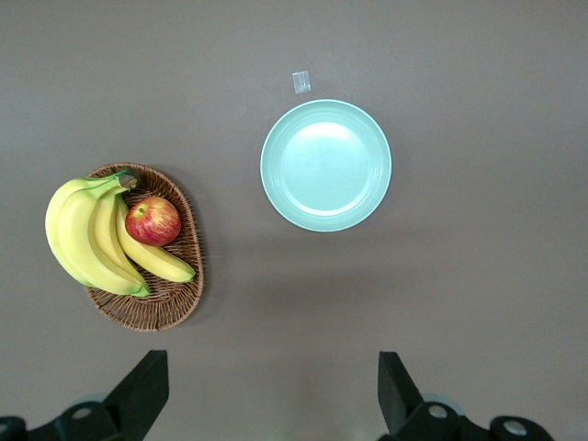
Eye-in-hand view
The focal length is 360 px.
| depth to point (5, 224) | 59.7 cm |
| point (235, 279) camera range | 60.0 cm |
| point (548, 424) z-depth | 63.0 cm |
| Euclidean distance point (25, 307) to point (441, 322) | 72.8 cm |
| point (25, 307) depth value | 62.6 cm |
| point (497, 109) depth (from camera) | 53.2 cm |
